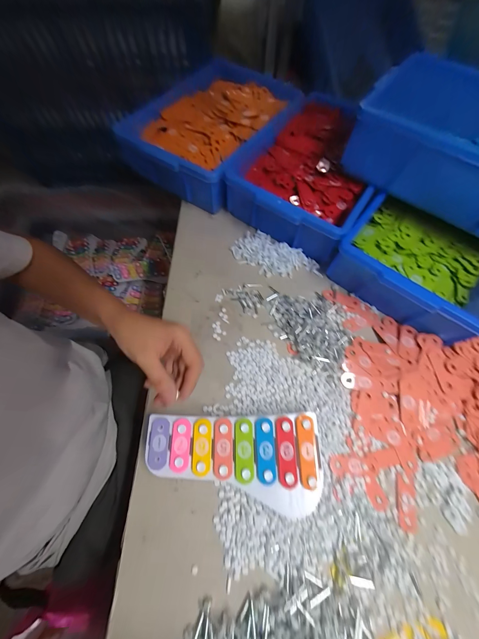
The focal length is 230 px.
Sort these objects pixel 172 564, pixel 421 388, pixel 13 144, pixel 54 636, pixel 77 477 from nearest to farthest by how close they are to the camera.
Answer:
pixel 172 564 → pixel 77 477 → pixel 421 388 → pixel 54 636 → pixel 13 144

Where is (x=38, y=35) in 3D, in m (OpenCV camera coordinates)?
(-0.538, -0.761, 0.608)

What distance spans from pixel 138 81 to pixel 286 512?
108.1cm

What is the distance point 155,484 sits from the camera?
30.2 centimetres

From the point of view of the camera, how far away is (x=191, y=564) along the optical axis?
0.900ft

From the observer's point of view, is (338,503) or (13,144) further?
(13,144)

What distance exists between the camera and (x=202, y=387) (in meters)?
0.350

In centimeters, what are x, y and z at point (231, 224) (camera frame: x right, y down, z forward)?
(-1.8, -20.1, 48.0)

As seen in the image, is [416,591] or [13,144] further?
[13,144]

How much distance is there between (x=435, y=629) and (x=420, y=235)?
0.549m

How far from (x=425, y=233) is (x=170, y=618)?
26.93 inches

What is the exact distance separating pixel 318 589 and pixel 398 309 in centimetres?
39.1

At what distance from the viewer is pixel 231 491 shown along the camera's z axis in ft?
0.995

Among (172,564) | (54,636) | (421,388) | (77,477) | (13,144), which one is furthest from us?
(13,144)

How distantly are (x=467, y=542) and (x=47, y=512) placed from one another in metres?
0.528

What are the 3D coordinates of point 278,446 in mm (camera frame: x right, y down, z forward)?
(51, 166, 298)

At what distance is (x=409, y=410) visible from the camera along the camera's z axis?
1.114 ft

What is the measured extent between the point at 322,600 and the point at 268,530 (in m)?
0.083

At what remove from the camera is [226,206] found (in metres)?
0.482

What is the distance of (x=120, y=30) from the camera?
56.9cm

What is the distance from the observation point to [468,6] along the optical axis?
0.645 meters

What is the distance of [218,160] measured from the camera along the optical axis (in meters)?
0.463

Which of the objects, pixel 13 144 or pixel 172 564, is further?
pixel 13 144
